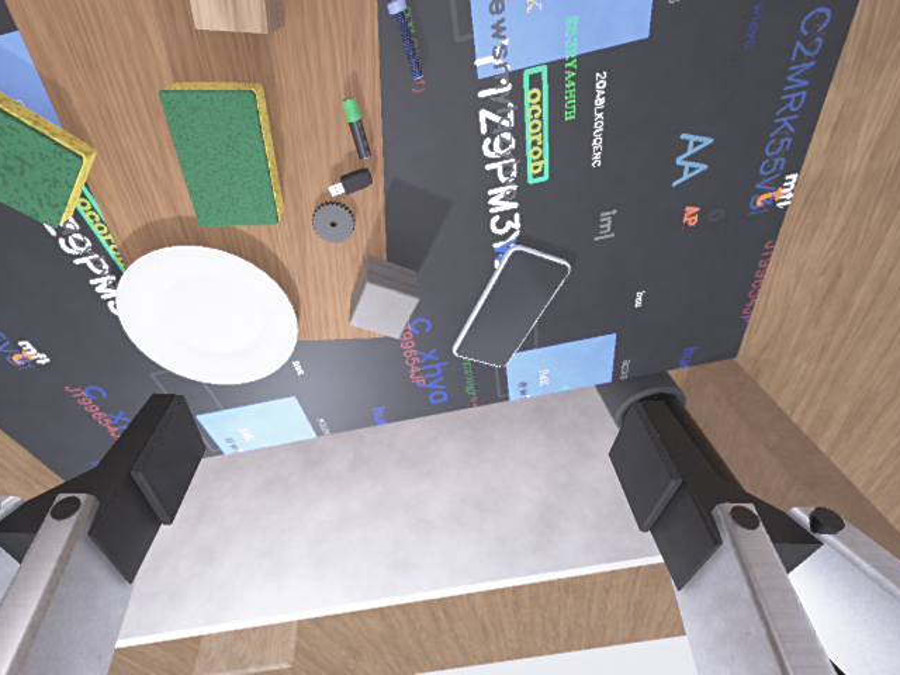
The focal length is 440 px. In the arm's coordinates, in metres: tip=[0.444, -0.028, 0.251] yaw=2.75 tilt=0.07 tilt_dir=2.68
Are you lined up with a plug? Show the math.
Plug: at (352, 182)
Where the gripper would land: (385, 122)
Offset right in the image ≈ -0.029 m
Offset up in the image ≈ -0.043 m
Image right, in the arm's axes = (cos(yaw), sin(yaw)) = (cos(2.75), sin(2.75)) = (-0.924, 0.382)
Image up, in the arm's axes = (-sin(yaw), cos(yaw)) = (-0.382, -0.924)
Move = offset right × image right + offset up × image up = -0.029 × (-0.924, 0.382) + (-0.043) × (-0.382, -0.924) = (0.043, 0.029) m
Target = tip + move = (0.444, -0.028) + (0.043, 0.029) = (0.487, 0.001) m
Distance to move = √(0.043² + 0.029²) = 0.052 m
Lined up (within 0.02 m)? 0.052 ≥ 0.02, so no
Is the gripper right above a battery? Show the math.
Battery: at (356, 127)
Where the gripper would land: (385, 122)
Offset right in the image ≈ -0.022 m
Offset up in the image ≈ -0.002 m
Image right, in the arm's axes = (cos(yaw), sin(yaw)) = (cos(2.75), sin(2.75)) = (-0.924, 0.382)
Image up, in the arm's axes = (-sin(yaw), cos(yaw)) = (-0.382, -0.924)
Move = offset right × image right + offset up × image up = -0.022 × (-0.924, 0.382) + (-0.002) × (-0.382, -0.924) = (0.021, -0.007) m
Target = tip + move = (0.444, -0.028) + (0.021, -0.007) = (0.465, -0.035) m
Distance to move = √(0.021² + (-0.007)²) = 0.022 m
Lined up (within 0.02 m)? 0.022 ≥ 0.02, so no
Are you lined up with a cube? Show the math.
Cube: at (383, 297)
Where the gripper would land: (385, 122)
Offset right in the image ≈ -0.006 m
Offset up in the image ≈ -0.133 m
Image right, in the arm's axes = (cos(yaw), sin(yaw)) = (cos(2.75), sin(2.75)) = (-0.924, 0.382)
Image up, in the arm's axes = (-sin(yaw), cos(yaw)) = (-0.382, -0.924)
Move = offset right × image right + offset up × image up = -0.006 × (-0.924, 0.382) + (-0.133) × (-0.382, -0.924) = (0.056, 0.121) m
Target = tip + move = (0.444, -0.028) + (0.056, 0.121) = (0.500, 0.093) m
Distance to move = √(0.056² + 0.121²) = 0.133 m
Lined up (within 0.02 m)? 0.133 ≥ 0.02, so no
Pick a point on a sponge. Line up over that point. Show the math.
Sponge: at (225, 152)
Where the gripper would land: (385, 122)
Offset right in the image ≈ -0.119 m
Offset up in the image ≈ -0.013 m
Image right, in the arm's axes = (cos(yaw), sin(yaw)) = (cos(2.75), sin(2.75)) = (-0.924, 0.382)
Image up, in the arm's axes = (-sin(yaw), cos(yaw)) = (-0.382, -0.924)
Move = offset right × image right + offset up × image up = -0.119 × (-0.924, 0.382) + (-0.013) × (-0.382, -0.924) = (0.115, -0.033) m
Target = tip + move = (0.444, -0.028) + (0.115, -0.033) = (0.559, -0.061) m
Distance to move = √(0.115² + (-0.033)²) = 0.120 m
Lined up already (within 0.02 m)? 0.120 ≥ 0.02, so no
